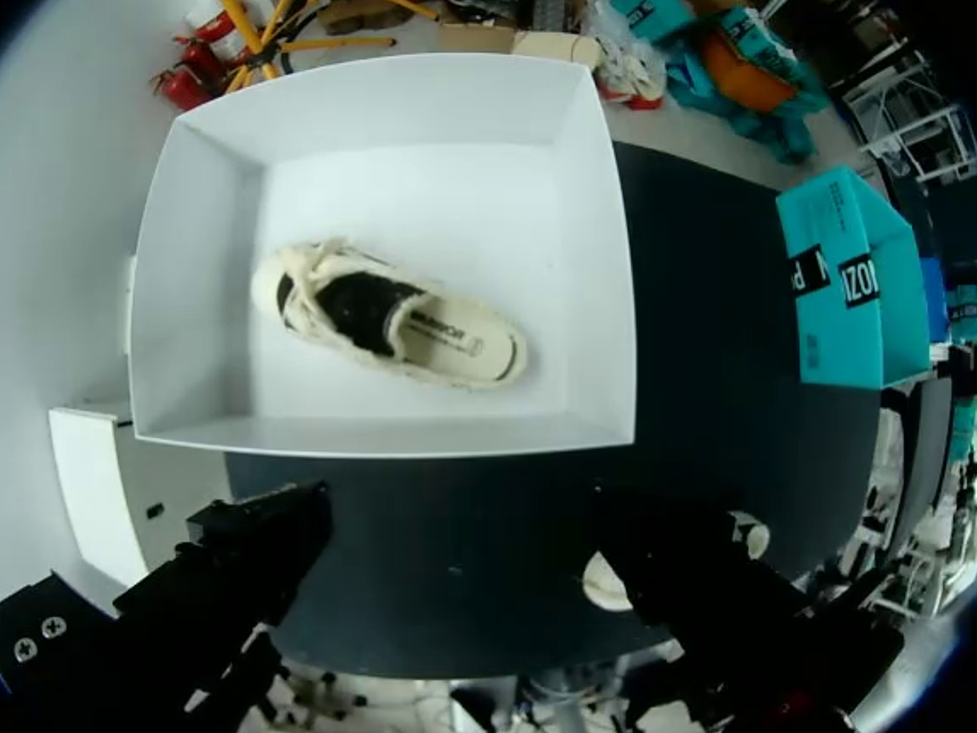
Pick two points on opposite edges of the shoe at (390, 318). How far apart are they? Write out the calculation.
Real size: about 7.6 cm
Endpoints: (370, 364), (410, 275)
Size in the image = sqrt((410 - 370)^2 + (364 - 275)^2) = 98 px
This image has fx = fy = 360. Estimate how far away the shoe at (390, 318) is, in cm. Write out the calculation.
Distance = focal length * real size / size in the image = 360 * 7.6 / 98 = 27.9 cm
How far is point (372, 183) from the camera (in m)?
0.338
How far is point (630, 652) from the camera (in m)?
0.350
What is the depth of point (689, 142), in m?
1.105
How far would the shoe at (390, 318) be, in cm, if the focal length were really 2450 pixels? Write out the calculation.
Distance = focal length * real size / size in the image = 2450 * 7.6 / 98 = 190.0 cm
